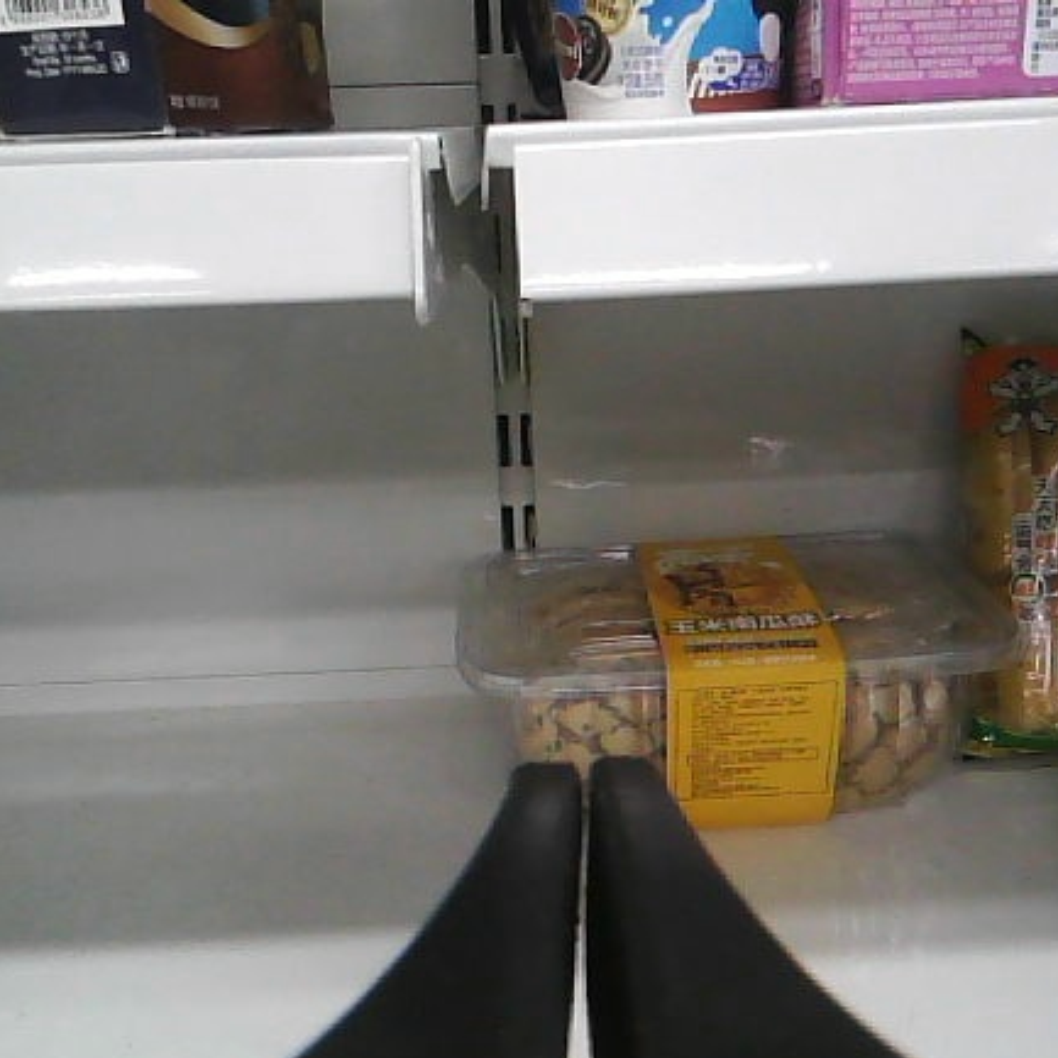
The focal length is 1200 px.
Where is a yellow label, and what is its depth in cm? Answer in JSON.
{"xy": [753, 653], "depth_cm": 49.1}
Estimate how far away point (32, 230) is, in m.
0.24
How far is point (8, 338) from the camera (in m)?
0.60
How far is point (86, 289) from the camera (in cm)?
23.8
